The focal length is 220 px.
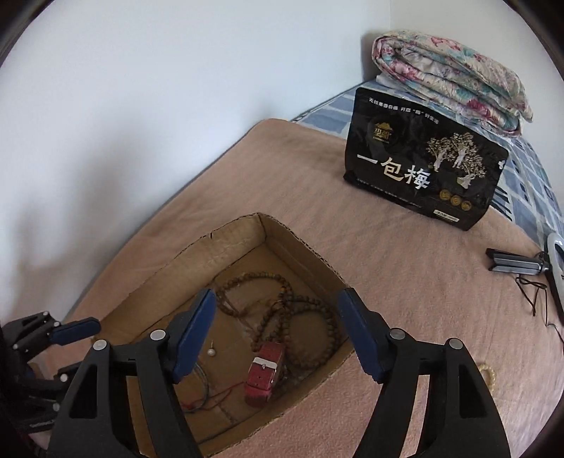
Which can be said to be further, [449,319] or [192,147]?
[192,147]

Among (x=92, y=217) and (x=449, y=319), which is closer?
(x=449, y=319)

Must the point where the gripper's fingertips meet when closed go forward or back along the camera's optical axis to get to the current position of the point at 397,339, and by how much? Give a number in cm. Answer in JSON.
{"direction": "back", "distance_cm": 6.1}

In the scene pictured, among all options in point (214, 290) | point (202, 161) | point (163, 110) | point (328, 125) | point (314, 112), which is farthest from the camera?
point (314, 112)

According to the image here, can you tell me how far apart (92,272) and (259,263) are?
1.047ft

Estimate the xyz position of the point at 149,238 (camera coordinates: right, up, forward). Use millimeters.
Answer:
(-208, -7, 310)

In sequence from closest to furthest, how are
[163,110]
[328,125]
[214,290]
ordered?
[214,290], [163,110], [328,125]

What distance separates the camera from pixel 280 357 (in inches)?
6.16

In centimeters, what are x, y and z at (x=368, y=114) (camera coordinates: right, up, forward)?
(12.1, 15.9, 23.8)

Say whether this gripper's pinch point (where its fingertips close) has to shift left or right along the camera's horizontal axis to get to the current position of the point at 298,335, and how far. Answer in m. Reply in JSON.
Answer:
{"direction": "right", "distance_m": 0.021}

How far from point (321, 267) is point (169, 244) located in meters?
0.23

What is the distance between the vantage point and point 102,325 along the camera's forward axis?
171 millimetres

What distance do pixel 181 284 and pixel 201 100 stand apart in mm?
313

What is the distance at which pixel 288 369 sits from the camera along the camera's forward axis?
0.611ft

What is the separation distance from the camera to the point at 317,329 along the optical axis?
0.683ft

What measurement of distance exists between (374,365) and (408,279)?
0.682ft

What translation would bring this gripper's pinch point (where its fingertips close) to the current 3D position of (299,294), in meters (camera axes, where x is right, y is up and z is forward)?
(0.023, -0.030, 0.104)

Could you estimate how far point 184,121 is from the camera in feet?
1.04

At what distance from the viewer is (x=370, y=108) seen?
0.23 metres

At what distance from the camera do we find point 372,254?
0.838 feet

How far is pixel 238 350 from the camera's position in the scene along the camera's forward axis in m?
0.20

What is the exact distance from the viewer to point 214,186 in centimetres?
36.1

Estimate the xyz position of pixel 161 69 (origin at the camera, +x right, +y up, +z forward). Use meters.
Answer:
(-0.180, 0.255, 0.228)

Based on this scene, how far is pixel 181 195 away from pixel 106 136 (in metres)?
0.17

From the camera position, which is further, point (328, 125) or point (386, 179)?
point (328, 125)

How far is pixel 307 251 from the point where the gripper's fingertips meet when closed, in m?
0.08

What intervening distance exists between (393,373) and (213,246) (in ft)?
0.70
